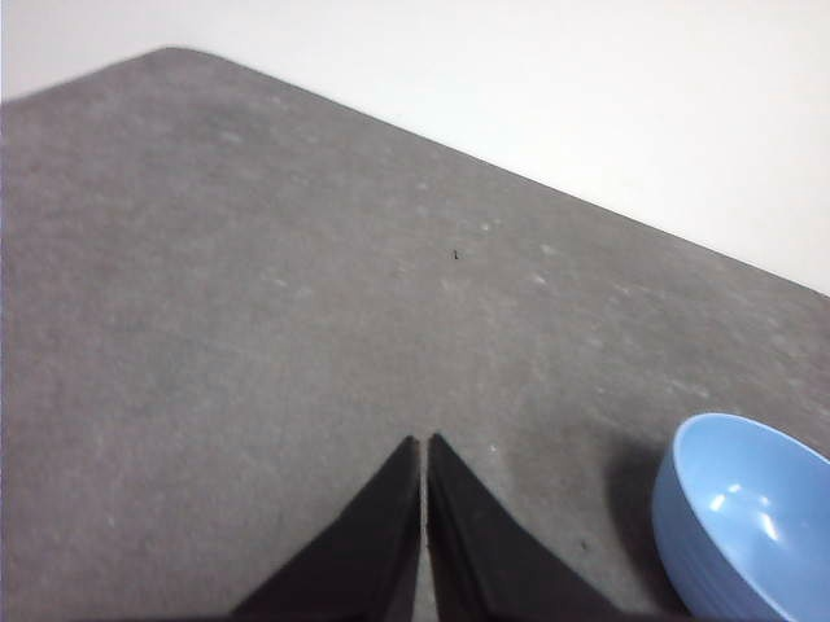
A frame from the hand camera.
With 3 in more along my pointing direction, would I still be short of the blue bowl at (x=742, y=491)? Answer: Yep.
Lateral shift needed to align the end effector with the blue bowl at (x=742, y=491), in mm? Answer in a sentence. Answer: Measured sideways from the fingers, the position of the blue bowl at (x=742, y=491) is 168 mm right.
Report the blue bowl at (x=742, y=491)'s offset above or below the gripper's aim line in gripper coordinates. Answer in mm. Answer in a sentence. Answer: In the tool frame, the vertical correction needed to align with the blue bowl at (x=742, y=491) is 129 mm down.
